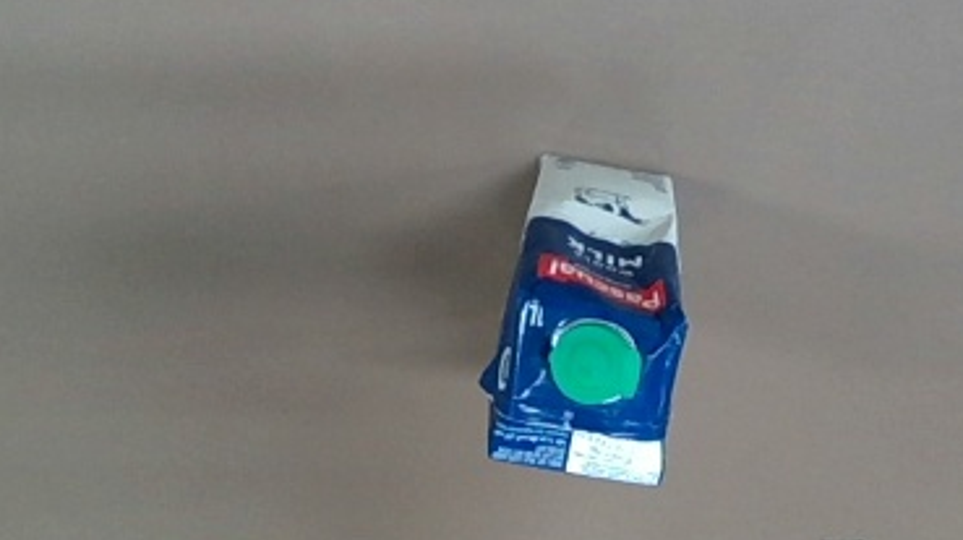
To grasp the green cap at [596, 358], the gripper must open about 3.5 cm.
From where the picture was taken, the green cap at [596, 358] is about 38.7 cm away.
